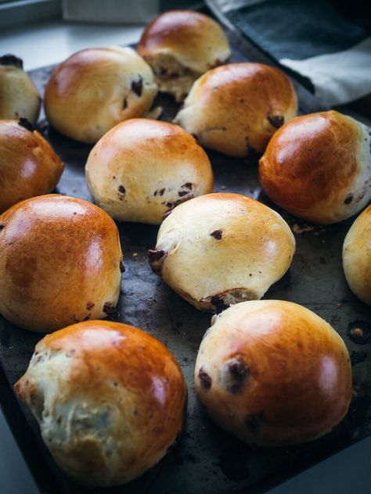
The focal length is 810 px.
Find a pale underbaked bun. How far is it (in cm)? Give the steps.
Location: (104, 400)
Opposite edges: (54, 333), (153, 464)
Size in pixels = √((153 - 54)² + (464 - 333)²) = 164 px
Real size ≈ 8.0 cm
Depth = focal length × real size / size in pixels = 810 × 8.0 / 164 = 39.5 cm
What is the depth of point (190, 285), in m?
0.479
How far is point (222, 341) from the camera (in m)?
0.422
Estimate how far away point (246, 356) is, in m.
0.409
